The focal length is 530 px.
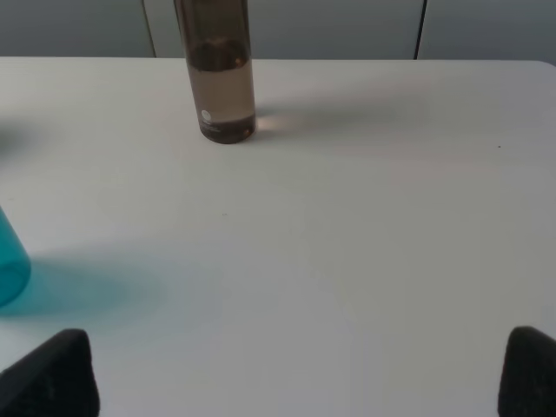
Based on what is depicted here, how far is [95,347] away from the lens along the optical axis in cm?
35.5

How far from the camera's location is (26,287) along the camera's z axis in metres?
0.391

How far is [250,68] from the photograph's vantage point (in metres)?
0.491

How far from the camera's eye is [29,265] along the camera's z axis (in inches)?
15.29
